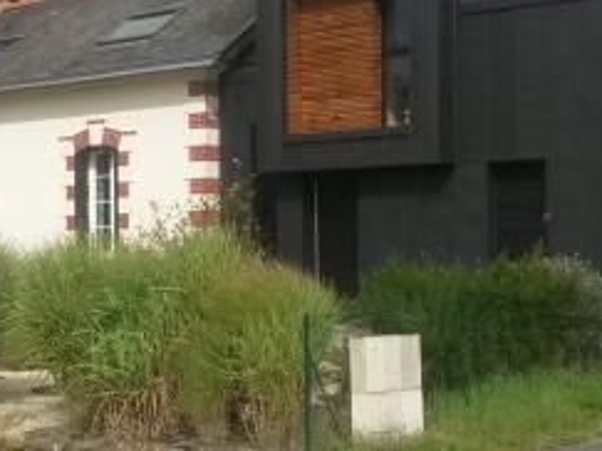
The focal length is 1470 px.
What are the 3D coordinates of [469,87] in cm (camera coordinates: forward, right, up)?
(2037, 228, 187)

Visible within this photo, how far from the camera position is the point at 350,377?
13013 mm

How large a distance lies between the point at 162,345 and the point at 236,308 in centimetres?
89

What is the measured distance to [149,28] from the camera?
83.1 ft

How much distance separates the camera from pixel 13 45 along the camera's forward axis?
27.8m

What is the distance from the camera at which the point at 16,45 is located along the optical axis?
27736mm

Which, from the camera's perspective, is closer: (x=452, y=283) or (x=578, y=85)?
(x=452, y=283)

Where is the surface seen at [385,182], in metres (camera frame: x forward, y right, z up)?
(21.26, 1.19, 0.62)

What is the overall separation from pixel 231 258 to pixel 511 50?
7115 mm

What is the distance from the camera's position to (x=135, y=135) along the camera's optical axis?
79.3ft

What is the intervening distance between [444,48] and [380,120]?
1.36 m

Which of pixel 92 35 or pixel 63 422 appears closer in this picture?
pixel 63 422

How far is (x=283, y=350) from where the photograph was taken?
516 inches

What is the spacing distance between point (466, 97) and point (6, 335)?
790 cm

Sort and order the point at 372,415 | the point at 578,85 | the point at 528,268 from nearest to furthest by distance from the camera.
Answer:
the point at 372,415
the point at 528,268
the point at 578,85

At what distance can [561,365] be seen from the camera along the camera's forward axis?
15876 millimetres

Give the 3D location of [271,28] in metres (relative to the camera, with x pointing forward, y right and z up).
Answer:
(21.40, -0.44, 2.86)

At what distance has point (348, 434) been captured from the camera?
13049 mm

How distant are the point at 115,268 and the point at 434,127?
690cm

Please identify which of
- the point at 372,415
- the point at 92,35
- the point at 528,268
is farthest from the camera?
the point at 92,35

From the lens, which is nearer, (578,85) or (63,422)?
(63,422)

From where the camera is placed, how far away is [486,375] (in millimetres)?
14867

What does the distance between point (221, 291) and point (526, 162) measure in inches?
300
